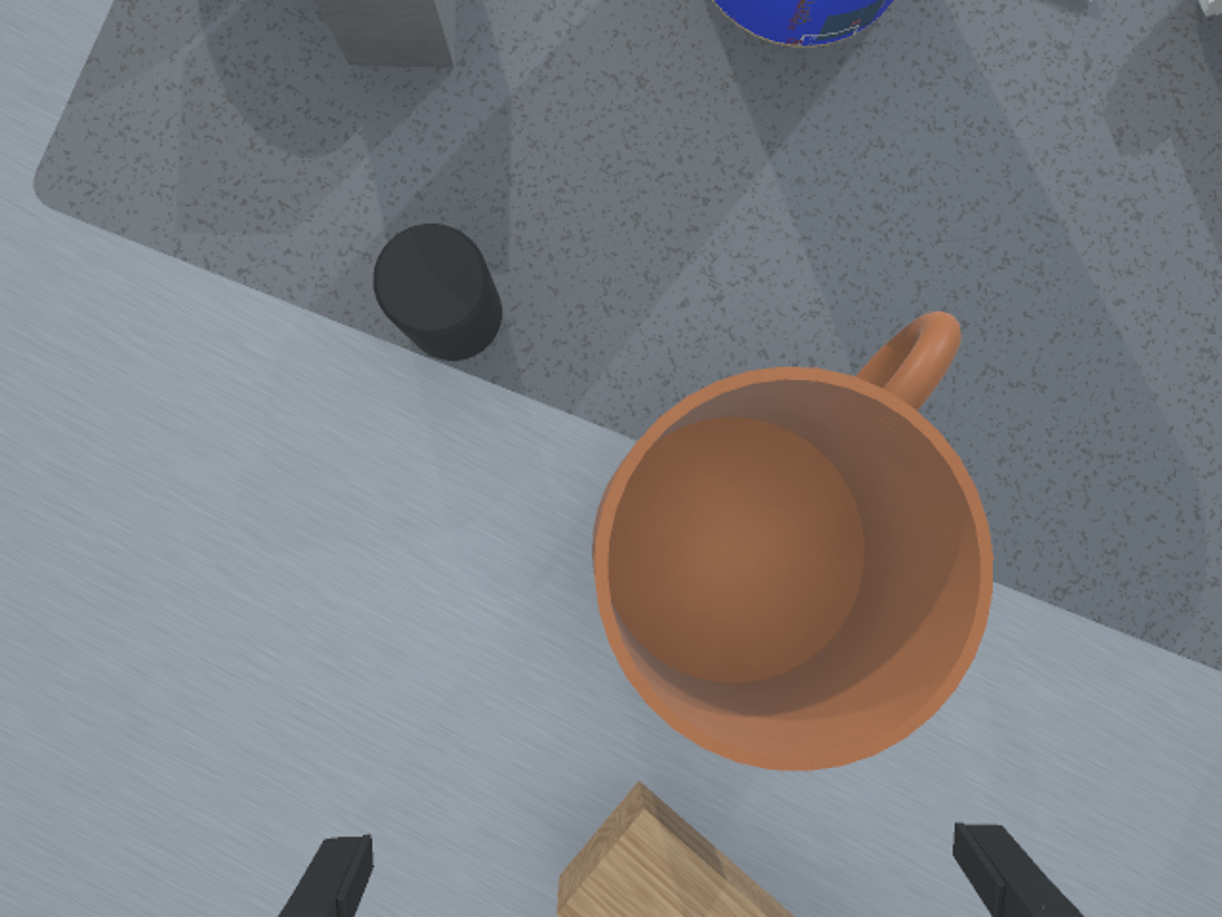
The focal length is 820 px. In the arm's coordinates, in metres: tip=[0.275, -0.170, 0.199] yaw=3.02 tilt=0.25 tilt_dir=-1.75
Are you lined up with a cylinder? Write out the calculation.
Cylinder: pixel (438, 291)
Going straight down, the gripper lands at: (625, 675)
Error right in the image ≈ -0.052 m
Error up in the image ≈ 0.115 m
Image right, in the arm's axes = (cos(yaw), sin(yaw)) = (cos(3.02), sin(3.02)) = (-0.993, 0.121)
Image up, in the arm's axes = (-sin(yaw), cos(yaw)) = (-0.121, -0.993)
Move = error right · image right + error up · image up = -0.052 · (-0.993, 0.121) + 0.115 · (-0.121, -0.993) = (0.038, -0.120) m
Target = tip + move = (0.275, -0.170) + (0.038, -0.120) = (0.313, -0.290) m
Distance to move = √(0.038² + (-0.120)²) = 0.126 m
Lined up (within 0.02 m)? 0.126 ≥ 0.02, so no
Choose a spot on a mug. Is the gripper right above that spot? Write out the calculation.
Mug: pixel (799, 558)
Going straight down, the gripper lands at: (625, 675)
Error right in the image ≈ 0.056 m
Error up in the image ≈ 0.037 m
Image right, in the arm's axes = (cos(yaw), sin(yaw)) = (cos(3.02), sin(3.02)) = (-0.993, 0.121)
Image up, in the arm's axes = (-sin(yaw), cos(yaw)) = (-0.121, -0.993)
Move = error right · image right + error up · image up = 0.056 · (-0.993, 0.121) + 0.037 · (-0.121, -0.993) = (-0.060, -0.030) m
Target = tip + move = (0.275, -0.170) + (-0.060, -0.030) = (0.215, -0.200) m
Distance to move = √((-0.060)² + (-0.030)²) = 0.067 m
Lined up (within 0.02 m)? 0.067 ≥ 0.02, so no
